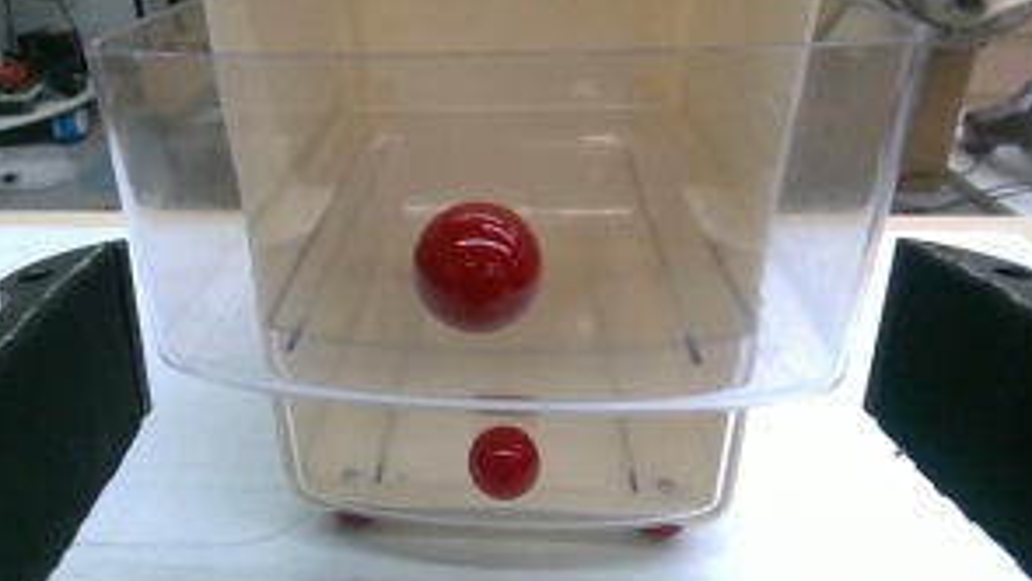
Q: Edge to edge, how wide is the red round knob at pixel column 477, row 267? Tell me briefly.
A: 1.6 centimeters, roughly.
Q: how far away is the red round knob at pixel column 477, row 267 from the smaller red knob at pixel column 505, row 460
Tell me briefly.
A: Estimated: 9.6 centimeters.
